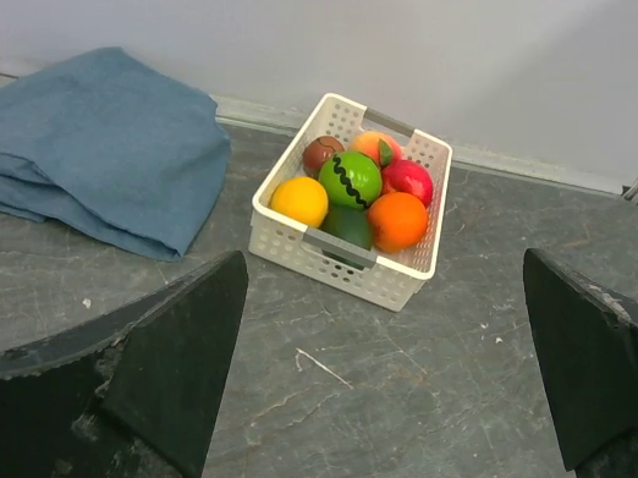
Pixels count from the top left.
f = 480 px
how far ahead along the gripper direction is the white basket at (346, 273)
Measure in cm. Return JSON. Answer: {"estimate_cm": 19.7}
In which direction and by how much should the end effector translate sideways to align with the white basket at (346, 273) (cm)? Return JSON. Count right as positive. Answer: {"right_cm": -4.5}
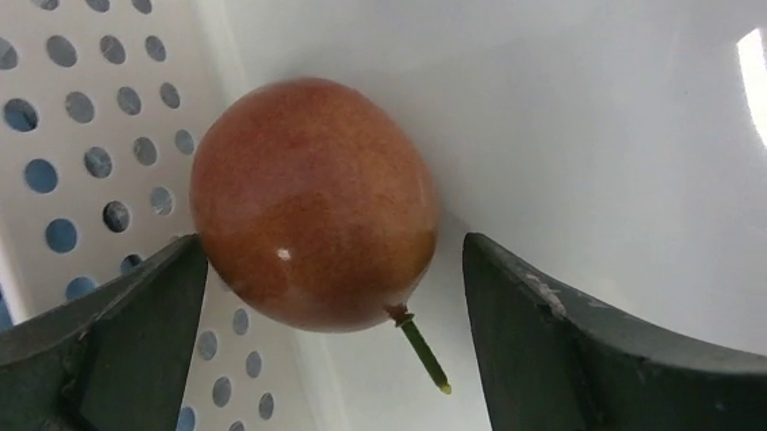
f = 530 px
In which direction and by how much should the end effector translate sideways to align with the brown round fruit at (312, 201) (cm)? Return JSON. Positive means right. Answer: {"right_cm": -0.4}
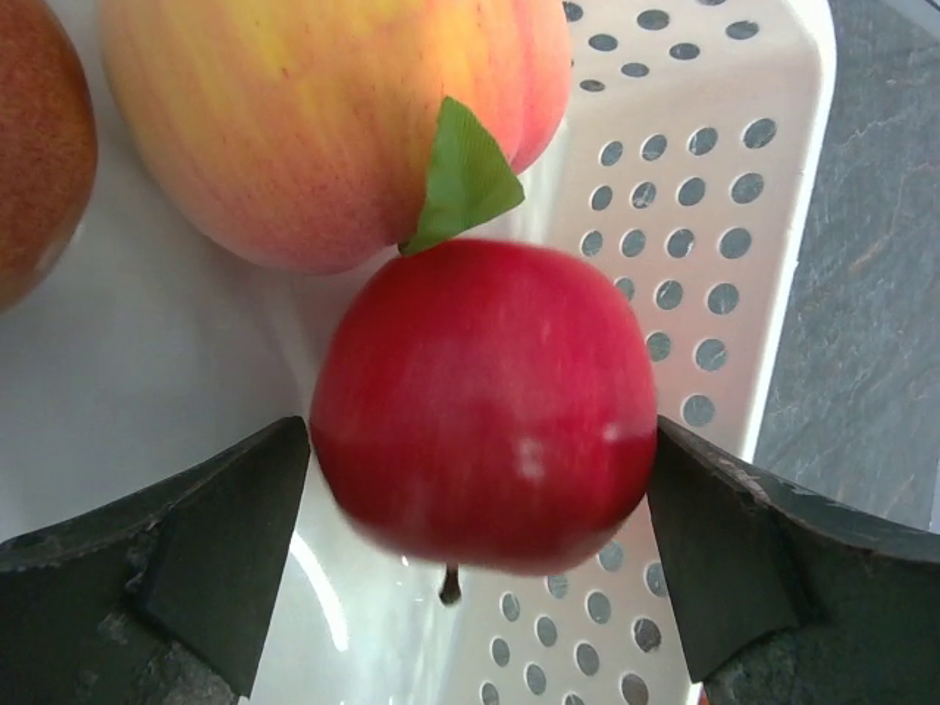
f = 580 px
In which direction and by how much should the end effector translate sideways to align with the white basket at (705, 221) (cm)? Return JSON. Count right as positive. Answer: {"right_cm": 6.4}
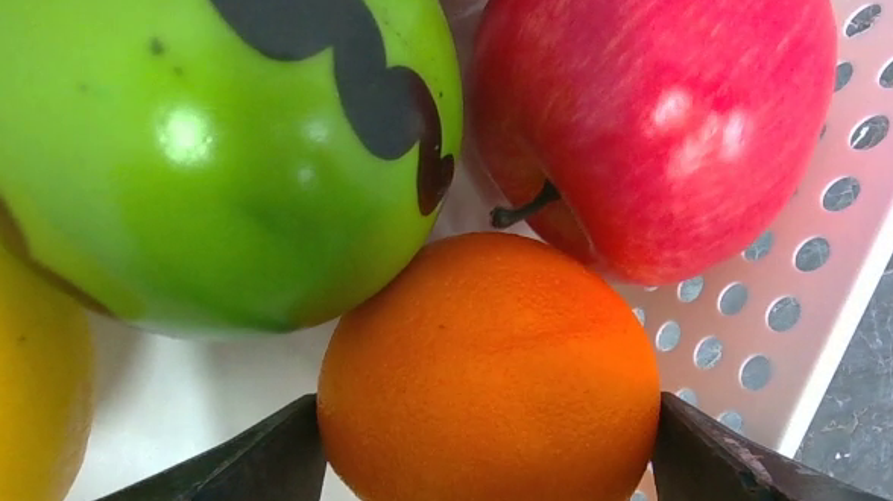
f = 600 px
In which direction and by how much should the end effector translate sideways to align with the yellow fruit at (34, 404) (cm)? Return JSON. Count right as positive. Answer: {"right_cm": -7.7}
